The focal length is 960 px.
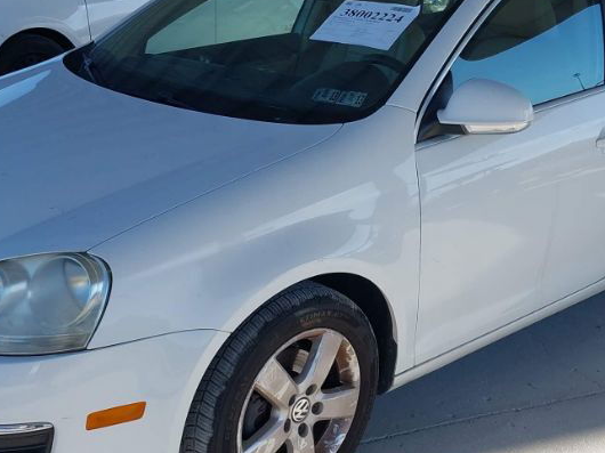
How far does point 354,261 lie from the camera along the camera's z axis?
257 centimetres

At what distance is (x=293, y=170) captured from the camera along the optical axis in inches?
99.4

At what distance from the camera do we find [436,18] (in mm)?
2979

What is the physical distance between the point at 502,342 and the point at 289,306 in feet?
5.39

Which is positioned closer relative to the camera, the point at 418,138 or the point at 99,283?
the point at 99,283

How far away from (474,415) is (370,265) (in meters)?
0.97

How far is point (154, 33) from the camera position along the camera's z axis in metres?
3.56

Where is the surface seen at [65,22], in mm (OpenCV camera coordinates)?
(-1554, -1339, 6336)

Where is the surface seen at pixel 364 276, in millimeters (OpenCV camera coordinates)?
(169, 137, 2618)

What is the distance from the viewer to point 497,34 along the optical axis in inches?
119

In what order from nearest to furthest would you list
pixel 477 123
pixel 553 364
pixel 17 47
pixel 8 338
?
pixel 8 338, pixel 477 123, pixel 553 364, pixel 17 47

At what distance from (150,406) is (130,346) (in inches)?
6.4

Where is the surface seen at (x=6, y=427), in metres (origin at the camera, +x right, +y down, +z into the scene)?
(-0.67, 0.45, 2.16)

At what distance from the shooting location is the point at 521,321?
128 inches

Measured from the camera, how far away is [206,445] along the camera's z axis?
239cm

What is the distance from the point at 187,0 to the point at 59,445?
2014 millimetres

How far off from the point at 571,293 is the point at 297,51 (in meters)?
1.30

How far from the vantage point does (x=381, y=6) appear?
3.11 metres

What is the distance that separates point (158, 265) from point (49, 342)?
0.99 feet

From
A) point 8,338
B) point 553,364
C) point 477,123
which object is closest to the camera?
point 8,338

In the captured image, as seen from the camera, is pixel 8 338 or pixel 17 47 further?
pixel 17 47

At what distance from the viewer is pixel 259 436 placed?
8.37 ft
